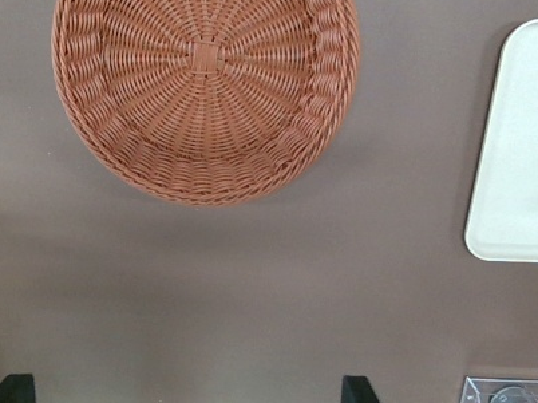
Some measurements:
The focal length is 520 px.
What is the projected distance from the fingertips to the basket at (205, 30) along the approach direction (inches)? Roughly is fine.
~16in
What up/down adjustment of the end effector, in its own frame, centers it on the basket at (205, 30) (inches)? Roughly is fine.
up 7in
